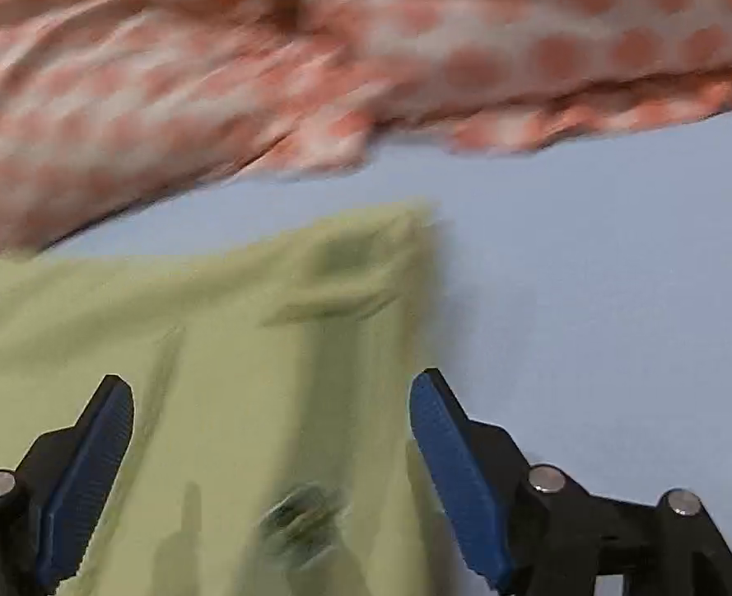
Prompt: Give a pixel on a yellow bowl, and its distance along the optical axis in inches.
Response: Not visible.

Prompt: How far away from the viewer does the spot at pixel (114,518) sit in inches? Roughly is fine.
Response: 6 in.

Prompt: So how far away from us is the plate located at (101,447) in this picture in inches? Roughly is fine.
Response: Can't see any plate.

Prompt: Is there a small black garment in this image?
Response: No.

